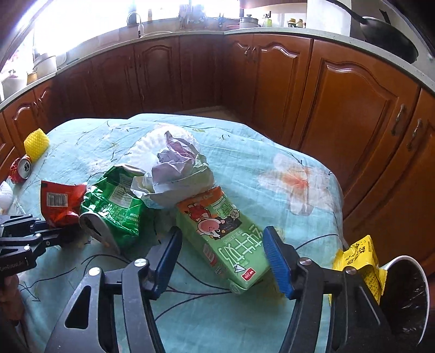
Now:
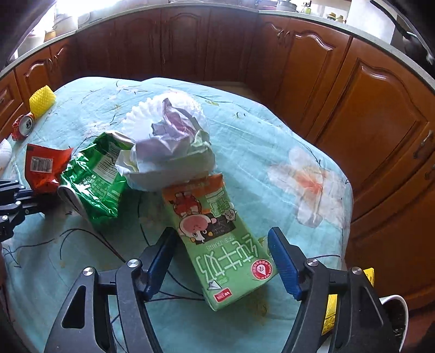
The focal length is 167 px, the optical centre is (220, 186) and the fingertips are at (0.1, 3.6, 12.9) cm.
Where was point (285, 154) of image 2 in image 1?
[270, 162]
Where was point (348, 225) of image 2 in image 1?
[339, 208]
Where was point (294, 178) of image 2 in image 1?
[281, 180]
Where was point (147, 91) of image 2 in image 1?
[138, 128]
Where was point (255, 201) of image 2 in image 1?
[252, 205]
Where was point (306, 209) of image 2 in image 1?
[297, 202]
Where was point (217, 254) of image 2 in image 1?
[233, 244]
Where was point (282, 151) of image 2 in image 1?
[266, 160]
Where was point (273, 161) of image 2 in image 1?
[260, 170]
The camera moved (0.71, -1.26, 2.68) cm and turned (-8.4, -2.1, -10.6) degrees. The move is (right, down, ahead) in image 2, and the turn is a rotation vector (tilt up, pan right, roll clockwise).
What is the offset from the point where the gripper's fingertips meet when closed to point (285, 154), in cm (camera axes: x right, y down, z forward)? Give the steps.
Same point in image 1: (270, 162)
Lens distortion: small
Without the rotation = (270, 162) rotated by (8.4, 2.1, 10.6) degrees = (284, 147)
Disparity in y = 147 − 154 = -7 px, too small to triangulate
Depth ≈ 18.1 cm
Right of the camera ≈ 7.5 cm
Down from the camera ≈ -3.6 cm
From the fingertips = (right, down, depth) − fingertips = (7.5, -3.6, 18.1) − (0.1, 3.6, 12.9) = (7.4, -7.2, 5.2) cm
Between the fingers? no
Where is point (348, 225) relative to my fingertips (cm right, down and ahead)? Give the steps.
Same point in image 1: (339, 208)
Lens distortion: large, but it has little effect on this depth
Without the rotation = (339, 208) rotated by (8.4, 2.1, 10.6) degrees = (342, 206)
Disparity in y = 206 − 225 = -19 px
Pixels from centre = 206 − 186 = 20 px
Depth = (focal length × move down − pixels from centre × move ahead) / disparity = (167 × (-1.26) − 20 × 2.68) / (-19) = (-210.42 − 53.6) / (-19) = -264.02 / (-19) = 13.9 cm
Right of the camera ≈ 14.0 cm
Down from the camera ≈ 4.3 cm
From the fingertips = (right, down, depth) − fingertips = (14.0, 4.3, 13.9) − (0.1, 3.6, 12.9) = (13.9, 0.7, 1.0) cm
Between the fingers? no
